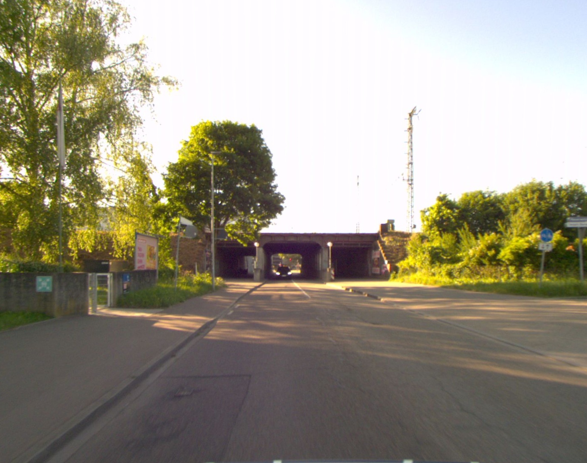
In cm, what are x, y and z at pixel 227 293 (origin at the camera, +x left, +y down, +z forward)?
(380, 358, 2172)

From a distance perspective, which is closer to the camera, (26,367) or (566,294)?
(26,367)

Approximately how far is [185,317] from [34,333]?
4495 mm

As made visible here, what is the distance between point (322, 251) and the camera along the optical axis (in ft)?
158

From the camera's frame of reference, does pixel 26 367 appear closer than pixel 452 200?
Yes

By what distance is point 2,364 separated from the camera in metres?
5.85

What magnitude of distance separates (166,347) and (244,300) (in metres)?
10.9

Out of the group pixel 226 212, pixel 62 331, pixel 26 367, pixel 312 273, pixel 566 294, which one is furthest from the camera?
pixel 312 273

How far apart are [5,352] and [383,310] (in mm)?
12091

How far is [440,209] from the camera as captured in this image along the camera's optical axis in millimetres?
42981

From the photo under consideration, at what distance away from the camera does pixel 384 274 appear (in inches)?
1707

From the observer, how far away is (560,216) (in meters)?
37.1

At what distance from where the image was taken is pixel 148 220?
2719 centimetres

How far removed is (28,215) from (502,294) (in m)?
23.2

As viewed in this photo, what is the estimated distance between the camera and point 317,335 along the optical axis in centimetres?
925

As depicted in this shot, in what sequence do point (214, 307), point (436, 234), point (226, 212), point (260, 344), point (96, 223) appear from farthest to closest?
point (436, 234)
point (226, 212)
point (96, 223)
point (214, 307)
point (260, 344)

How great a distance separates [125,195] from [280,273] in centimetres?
2598

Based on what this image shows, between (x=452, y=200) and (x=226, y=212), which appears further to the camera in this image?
(x=452, y=200)

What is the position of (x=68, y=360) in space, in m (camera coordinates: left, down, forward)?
(3.84, 2.19, 6.21)

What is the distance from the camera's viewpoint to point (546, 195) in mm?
37781

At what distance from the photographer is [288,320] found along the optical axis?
1150 cm

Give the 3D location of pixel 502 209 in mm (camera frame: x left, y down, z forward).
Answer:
(-21457, -2127, 41192)

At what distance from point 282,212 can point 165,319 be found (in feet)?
62.5
